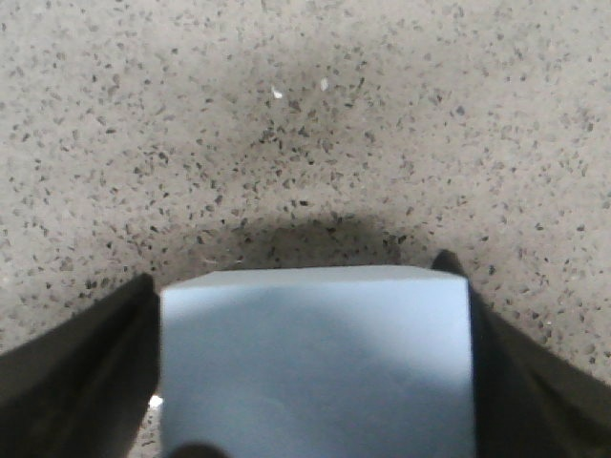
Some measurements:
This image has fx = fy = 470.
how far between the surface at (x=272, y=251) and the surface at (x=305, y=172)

Approx. 1.1 inches.

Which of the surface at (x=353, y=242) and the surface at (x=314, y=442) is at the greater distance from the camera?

The surface at (x=353, y=242).

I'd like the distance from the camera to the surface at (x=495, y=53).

Approx. 6.2 inches.

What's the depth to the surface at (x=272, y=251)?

Approx. 5.8 inches.

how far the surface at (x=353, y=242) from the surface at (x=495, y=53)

Approx. 3.1 inches.

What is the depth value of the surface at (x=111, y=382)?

Approx. 3.3 inches.

